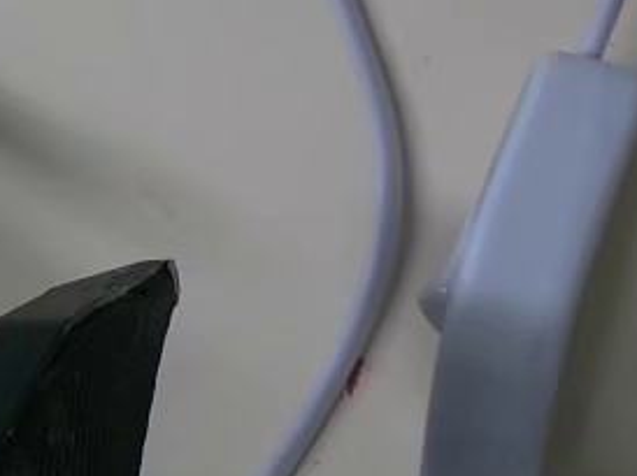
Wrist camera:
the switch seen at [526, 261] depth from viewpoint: 11 cm
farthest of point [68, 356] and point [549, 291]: point [549, 291]
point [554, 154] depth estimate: 11 cm
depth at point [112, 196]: 19 cm
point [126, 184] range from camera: 18 cm
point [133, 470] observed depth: 9 cm
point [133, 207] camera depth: 18 cm
